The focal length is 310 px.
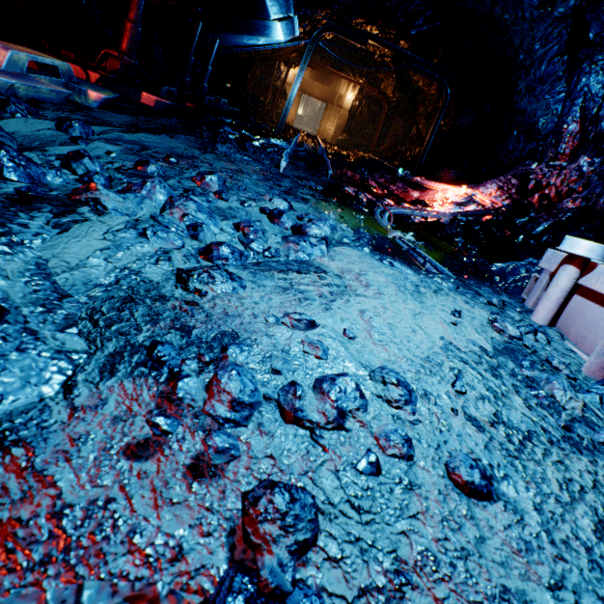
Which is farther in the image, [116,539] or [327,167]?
[327,167]

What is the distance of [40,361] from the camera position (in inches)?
28.0

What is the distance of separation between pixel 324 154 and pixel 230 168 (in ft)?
16.9

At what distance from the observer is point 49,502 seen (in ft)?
1.63

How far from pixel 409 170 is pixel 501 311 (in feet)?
33.3

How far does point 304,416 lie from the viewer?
30.6 inches

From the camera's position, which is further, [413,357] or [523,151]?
[523,151]

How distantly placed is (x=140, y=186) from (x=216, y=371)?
4.71 feet

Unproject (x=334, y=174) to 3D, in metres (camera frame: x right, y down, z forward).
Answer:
(0.72, -2.82, 6.80)

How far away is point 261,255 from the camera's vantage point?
1.82 metres

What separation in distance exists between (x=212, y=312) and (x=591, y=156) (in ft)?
24.1

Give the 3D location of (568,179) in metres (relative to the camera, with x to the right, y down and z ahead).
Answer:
(4.86, -2.22, 5.60)

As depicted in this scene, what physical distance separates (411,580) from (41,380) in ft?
2.73

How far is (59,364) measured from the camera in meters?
0.73

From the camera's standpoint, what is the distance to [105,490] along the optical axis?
53 centimetres

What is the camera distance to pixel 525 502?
2.64ft

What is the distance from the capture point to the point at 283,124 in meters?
10.9

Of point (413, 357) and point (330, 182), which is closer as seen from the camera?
point (413, 357)

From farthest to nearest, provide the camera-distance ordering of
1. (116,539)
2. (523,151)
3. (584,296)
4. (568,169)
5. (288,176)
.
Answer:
(523,151) > (568,169) > (288,176) > (584,296) > (116,539)

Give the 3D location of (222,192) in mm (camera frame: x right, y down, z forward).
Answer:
(-596, -823, 2320)

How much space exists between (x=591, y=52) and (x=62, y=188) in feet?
28.2

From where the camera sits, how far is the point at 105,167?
6.49 feet

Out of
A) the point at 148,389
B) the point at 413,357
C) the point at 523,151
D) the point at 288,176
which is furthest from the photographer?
the point at 523,151
